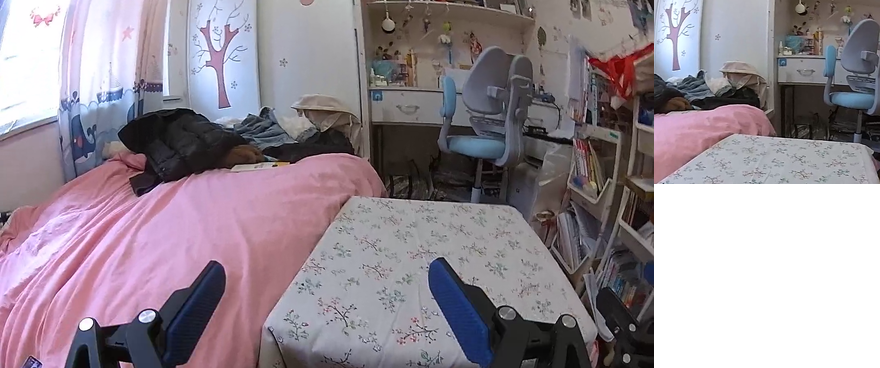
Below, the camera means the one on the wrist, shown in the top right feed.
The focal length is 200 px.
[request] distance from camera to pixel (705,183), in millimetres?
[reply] 395 mm
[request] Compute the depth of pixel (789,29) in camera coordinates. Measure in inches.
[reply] 69.8 in
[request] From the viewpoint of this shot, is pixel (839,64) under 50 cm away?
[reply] no
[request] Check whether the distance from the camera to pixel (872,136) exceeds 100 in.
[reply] no
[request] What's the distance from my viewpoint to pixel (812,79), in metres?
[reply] 1.384 m
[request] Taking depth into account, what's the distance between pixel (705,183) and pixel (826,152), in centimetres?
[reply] 35.5 cm
